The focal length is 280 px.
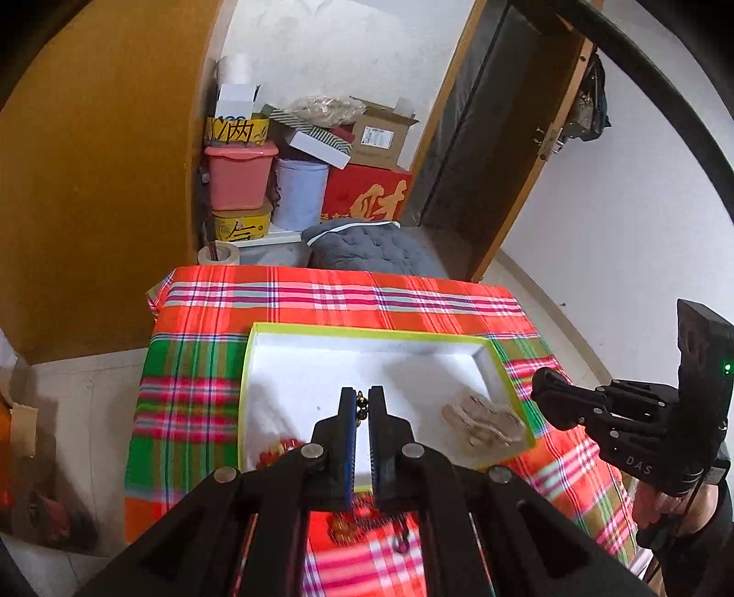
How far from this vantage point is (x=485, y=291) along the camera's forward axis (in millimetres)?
481

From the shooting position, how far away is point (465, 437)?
9.59 inches

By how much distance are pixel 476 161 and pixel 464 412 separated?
1.969 meters

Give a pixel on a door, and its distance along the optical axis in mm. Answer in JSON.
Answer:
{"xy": [486, 152], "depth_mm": 1601}

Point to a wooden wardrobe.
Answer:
[106,184]

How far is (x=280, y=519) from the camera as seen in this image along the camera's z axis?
48 mm

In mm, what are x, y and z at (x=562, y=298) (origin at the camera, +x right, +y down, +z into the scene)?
(1305, -147, 1532)

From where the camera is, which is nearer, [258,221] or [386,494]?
[386,494]

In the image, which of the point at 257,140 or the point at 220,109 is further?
the point at 257,140

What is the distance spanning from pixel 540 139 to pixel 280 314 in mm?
1198

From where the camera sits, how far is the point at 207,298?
0.297 metres

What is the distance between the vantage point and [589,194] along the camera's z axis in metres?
1.191

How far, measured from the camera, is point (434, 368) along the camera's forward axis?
1.038 ft

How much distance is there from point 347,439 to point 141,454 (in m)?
0.206

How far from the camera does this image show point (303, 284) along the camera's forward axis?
0.356 metres

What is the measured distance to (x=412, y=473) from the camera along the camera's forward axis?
69mm

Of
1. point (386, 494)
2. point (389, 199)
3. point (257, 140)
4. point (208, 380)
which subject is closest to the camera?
point (386, 494)

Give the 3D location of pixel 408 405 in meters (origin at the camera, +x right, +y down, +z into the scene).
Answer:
(0.045, 0.085, 0.273)

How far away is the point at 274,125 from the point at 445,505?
974 mm

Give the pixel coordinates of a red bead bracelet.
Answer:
[280,450]
